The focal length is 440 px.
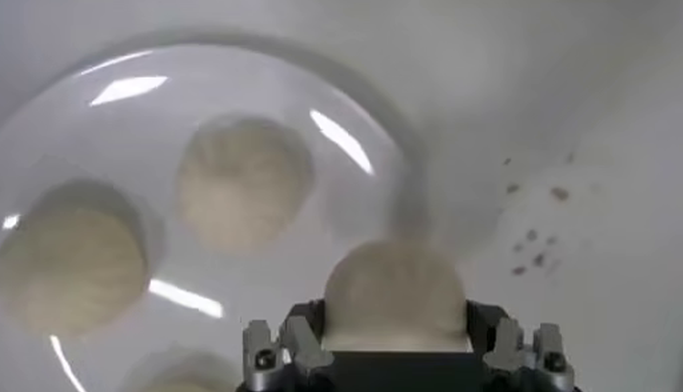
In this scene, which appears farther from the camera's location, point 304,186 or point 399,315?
point 304,186

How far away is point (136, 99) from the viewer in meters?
0.303

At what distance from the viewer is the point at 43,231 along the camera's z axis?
28.3 centimetres

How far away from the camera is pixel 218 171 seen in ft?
1.011

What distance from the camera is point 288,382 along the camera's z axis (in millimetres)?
151

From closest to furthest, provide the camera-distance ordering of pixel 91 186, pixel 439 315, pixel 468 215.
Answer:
pixel 439 315 < pixel 91 186 < pixel 468 215

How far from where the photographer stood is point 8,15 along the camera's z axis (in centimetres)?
31.7

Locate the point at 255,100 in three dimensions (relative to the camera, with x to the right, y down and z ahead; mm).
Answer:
(-58, -65, 310)

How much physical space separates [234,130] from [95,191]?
100mm

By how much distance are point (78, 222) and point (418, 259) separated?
8.61 inches

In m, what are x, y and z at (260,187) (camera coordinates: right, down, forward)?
(-0.055, -0.006, 0.313)

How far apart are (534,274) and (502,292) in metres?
0.031

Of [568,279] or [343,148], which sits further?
[568,279]

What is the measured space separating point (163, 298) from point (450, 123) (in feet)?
0.799

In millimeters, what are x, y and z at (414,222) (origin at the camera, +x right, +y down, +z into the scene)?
(54, 19, 325)

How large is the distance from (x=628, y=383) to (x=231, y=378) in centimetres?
31.6

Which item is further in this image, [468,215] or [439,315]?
[468,215]

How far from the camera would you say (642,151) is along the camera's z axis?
35.0 centimetres

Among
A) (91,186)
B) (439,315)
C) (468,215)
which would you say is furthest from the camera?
(468,215)

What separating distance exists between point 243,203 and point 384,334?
0.469ft

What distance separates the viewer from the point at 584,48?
350 mm

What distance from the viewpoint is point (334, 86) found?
30.5 centimetres

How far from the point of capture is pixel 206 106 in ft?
1.015
